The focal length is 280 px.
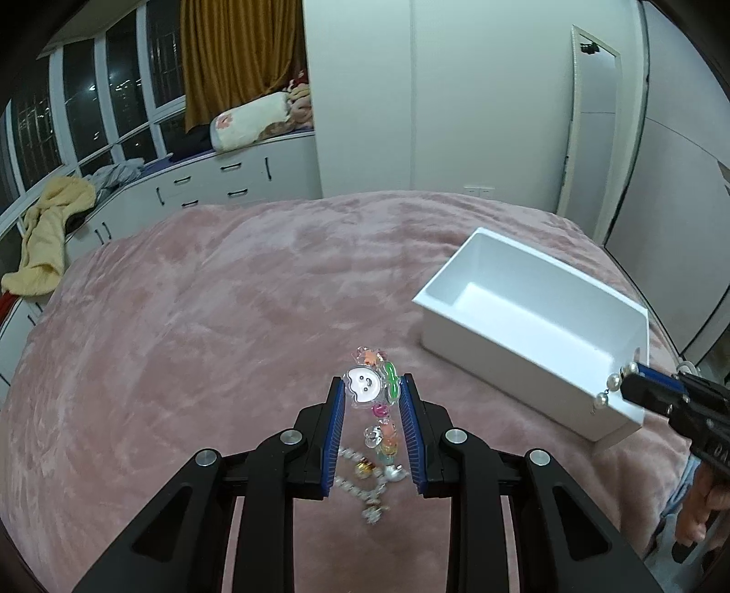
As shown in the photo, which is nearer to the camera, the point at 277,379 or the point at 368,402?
the point at 368,402

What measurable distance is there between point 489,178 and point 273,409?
4.508ft

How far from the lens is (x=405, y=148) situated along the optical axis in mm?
993

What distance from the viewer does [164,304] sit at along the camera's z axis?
1.325 ft

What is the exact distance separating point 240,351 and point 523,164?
1.45 m

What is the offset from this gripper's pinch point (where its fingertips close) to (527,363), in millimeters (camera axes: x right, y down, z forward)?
(159, 14, 113)

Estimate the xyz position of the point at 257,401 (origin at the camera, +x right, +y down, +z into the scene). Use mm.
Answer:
(-133, 105, 308)

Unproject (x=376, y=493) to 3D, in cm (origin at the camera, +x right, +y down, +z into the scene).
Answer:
(0.9, 18.4, 24.6)

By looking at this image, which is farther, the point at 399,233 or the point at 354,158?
the point at 354,158

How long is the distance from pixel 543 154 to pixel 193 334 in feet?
5.13

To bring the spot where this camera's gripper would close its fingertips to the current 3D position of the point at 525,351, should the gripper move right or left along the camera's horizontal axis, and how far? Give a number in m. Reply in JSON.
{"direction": "right", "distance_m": 0.151}

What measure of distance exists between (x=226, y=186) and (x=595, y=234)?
87.12 inches

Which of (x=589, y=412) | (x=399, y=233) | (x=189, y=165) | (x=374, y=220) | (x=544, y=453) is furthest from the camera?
(x=189, y=165)

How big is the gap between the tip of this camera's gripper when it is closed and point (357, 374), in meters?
0.01

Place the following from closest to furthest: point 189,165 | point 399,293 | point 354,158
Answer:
1. point 399,293
2. point 354,158
3. point 189,165

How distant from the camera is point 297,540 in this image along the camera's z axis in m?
0.20

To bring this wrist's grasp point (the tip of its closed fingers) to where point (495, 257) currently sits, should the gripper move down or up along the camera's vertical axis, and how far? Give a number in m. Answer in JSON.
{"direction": "up", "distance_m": 0.119}

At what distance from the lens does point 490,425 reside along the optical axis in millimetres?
279

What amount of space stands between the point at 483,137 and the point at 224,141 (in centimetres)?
128.6

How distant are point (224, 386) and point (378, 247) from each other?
1.125 feet

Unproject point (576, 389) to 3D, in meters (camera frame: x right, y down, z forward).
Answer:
(0.206, 0.074, 0.212)

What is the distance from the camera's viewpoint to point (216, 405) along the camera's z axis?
297mm

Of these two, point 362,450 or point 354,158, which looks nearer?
point 362,450

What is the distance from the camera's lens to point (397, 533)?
8.42 inches

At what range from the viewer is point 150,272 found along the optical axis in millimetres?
421

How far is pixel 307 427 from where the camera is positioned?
8.8cm

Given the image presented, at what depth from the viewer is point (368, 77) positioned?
76.5 cm
